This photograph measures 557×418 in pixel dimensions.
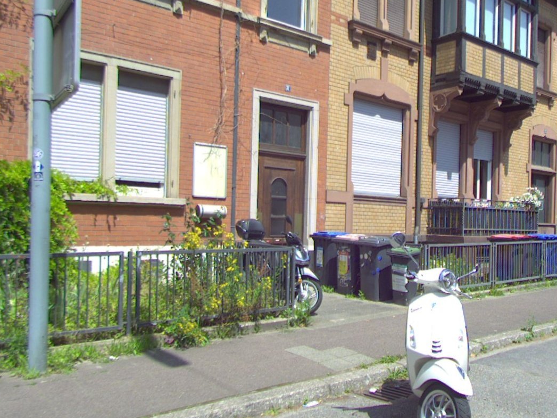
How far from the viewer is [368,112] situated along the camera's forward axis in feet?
38.4

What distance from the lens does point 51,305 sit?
5.60 m

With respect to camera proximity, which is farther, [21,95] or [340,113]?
[340,113]

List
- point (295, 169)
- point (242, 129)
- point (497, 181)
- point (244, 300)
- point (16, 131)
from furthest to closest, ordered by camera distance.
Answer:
point (497, 181), point (295, 169), point (242, 129), point (16, 131), point (244, 300)

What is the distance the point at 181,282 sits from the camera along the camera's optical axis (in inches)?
283

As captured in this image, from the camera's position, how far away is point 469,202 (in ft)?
44.5

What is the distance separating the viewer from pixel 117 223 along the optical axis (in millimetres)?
8266

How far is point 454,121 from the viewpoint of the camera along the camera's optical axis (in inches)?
528

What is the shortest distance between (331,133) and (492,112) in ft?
19.6

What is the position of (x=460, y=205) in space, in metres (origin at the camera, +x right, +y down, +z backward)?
(4.20, -0.07, -11.88)

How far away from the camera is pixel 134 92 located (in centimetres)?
860

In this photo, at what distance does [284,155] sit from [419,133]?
3.85 m

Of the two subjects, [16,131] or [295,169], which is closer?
[16,131]

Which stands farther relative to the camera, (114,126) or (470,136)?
(470,136)

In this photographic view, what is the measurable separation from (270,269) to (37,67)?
326 cm

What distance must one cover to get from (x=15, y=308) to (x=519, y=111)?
13178 mm

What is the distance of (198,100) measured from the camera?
904 cm

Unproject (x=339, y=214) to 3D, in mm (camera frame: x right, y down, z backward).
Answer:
(1280, 106, -10972)

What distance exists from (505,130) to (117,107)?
10.7 metres

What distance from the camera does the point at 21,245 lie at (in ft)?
23.2

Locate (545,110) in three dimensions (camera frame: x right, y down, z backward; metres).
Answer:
(8.25, -2.94, -15.74)

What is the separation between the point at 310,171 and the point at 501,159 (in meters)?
6.85

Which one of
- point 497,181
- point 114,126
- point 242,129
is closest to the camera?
point 114,126
